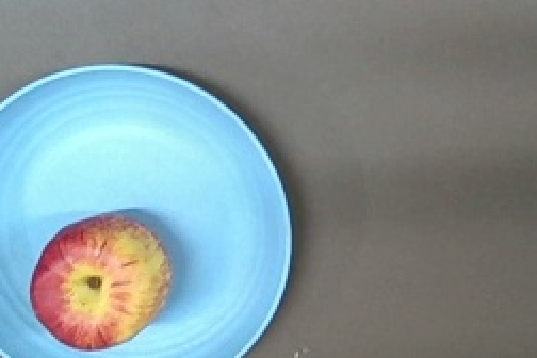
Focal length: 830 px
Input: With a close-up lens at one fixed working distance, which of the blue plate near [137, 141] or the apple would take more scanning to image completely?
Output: The blue plate.
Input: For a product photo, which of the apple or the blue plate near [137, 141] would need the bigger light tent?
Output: The blue plate.
